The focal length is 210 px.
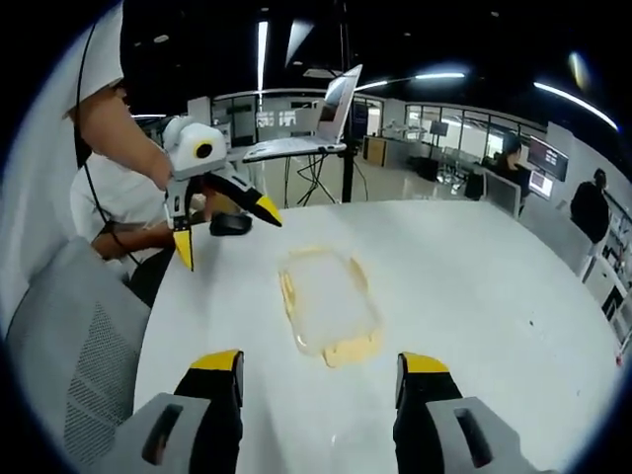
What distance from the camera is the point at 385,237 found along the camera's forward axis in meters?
0.410

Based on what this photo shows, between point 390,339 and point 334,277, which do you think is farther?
point 334,277

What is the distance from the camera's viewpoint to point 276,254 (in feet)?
1.178

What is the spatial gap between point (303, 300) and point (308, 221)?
23.2 cm

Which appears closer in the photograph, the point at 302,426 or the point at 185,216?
the point at 302,426

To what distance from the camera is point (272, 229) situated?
43.0 cm

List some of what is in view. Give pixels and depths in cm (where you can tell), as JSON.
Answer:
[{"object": "stand", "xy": [348, 176], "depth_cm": 71.4}, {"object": "container", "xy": [326, 301], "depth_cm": 27.1}, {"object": "chair", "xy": [70, 326]}]

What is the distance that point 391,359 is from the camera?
0.199 meters

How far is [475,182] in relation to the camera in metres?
2.921

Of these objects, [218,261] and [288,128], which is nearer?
[218,261]

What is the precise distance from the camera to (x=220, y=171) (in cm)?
26.3

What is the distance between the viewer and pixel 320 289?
29.0 cm

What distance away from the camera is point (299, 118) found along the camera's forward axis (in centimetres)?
452.4

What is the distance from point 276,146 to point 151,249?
0.542 meters

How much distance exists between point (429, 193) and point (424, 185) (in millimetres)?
546

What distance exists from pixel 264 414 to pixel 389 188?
3.444 meters

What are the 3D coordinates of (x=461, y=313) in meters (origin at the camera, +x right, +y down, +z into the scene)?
(0.212, 0.088, 0.243)

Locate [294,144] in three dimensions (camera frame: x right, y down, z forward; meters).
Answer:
(-0.066, -0.324, 0.556)
